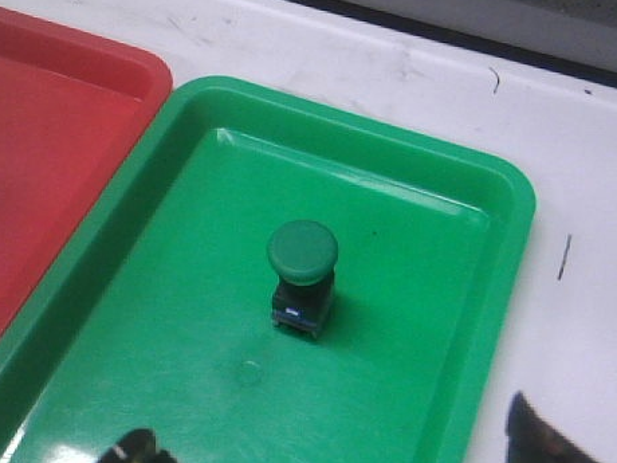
- the green button span across: 4 cm
- the green button range from camera: 35 cm
